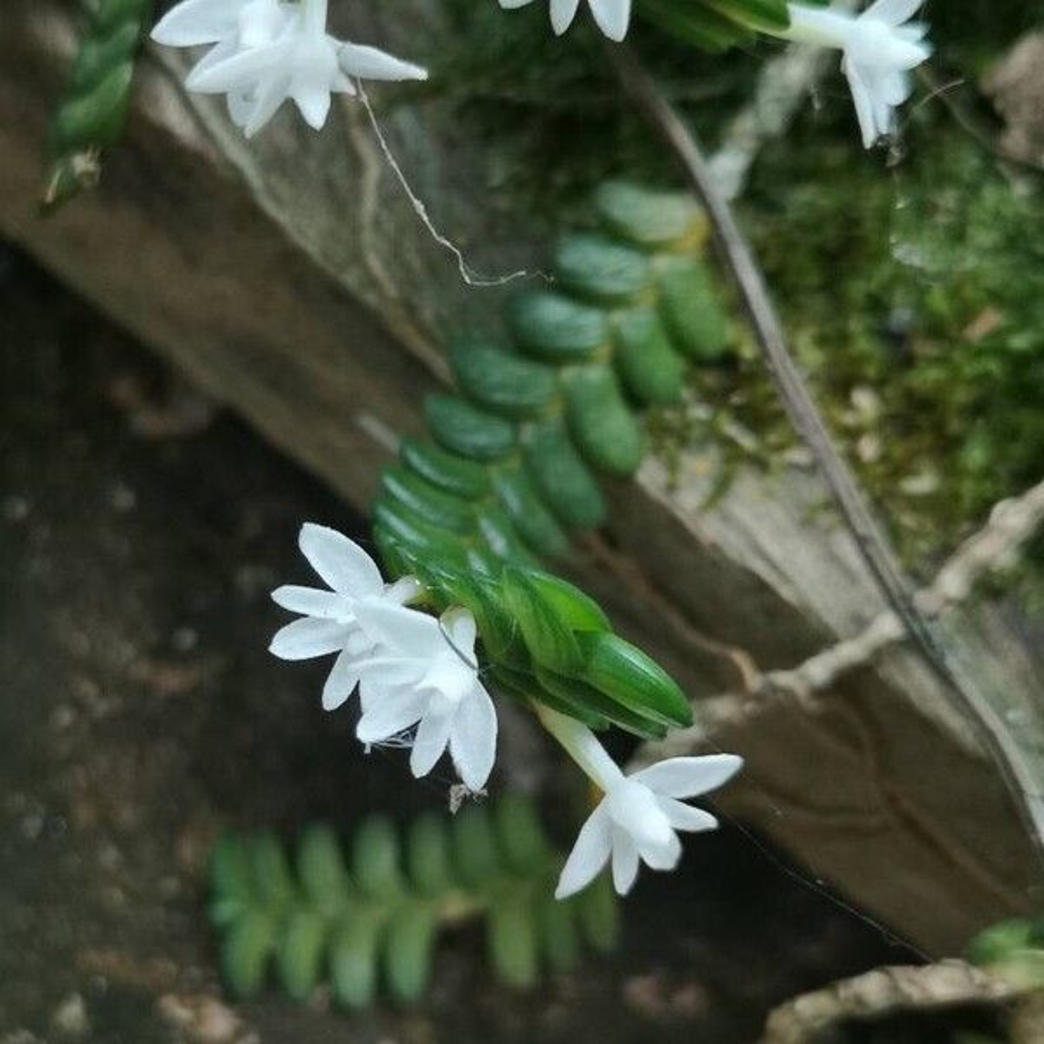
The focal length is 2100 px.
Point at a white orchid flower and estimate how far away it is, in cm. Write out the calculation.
Pixel: (634, 808)
Endpoints: (555, 888), (731, 754)
Size in the image = √((731 - 555)² + (888 - 754)²) = 221 px
Physical size ≈ 1.0 cm
Depth = focal length · physical size / size in the image = 2100 · 1.0 / 221 = 9.5 cm
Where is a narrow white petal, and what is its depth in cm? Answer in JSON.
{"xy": [689, 775], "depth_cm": 9.4}
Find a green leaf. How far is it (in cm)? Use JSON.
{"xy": [597, 705], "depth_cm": 9.7}
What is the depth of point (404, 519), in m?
0.125
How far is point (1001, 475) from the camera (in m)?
0.130
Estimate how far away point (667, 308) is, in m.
0.131
